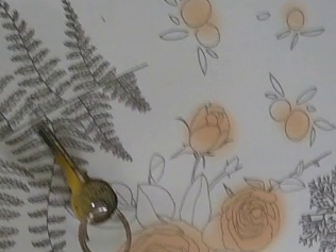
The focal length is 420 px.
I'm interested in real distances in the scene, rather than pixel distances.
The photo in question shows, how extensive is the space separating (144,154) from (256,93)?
5.2cm

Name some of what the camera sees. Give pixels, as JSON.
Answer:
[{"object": "wire ring", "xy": [104, 239]}]

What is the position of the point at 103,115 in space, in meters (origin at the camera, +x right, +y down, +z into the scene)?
(-0.023, -0.004, 0.147)

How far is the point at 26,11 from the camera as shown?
0.453 feet

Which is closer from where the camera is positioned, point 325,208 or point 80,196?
point 80,196

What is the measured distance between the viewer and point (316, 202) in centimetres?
17.8

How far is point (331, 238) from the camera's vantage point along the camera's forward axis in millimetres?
180

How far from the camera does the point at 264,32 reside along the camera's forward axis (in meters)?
0.171

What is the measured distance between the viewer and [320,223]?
178mm

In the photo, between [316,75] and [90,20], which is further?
[316,75]

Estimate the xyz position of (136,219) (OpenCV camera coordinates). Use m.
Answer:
(-0.012, 0.034, 0.150)

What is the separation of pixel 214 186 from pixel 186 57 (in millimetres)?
50

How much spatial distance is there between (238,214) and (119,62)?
7.4cm

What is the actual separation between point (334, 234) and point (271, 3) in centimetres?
9.9

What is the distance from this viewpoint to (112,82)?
148 mm

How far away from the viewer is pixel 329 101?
0.594 feet

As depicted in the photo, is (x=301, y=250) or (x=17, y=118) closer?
(x=17, y=118)

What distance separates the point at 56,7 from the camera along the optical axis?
5.58 inches
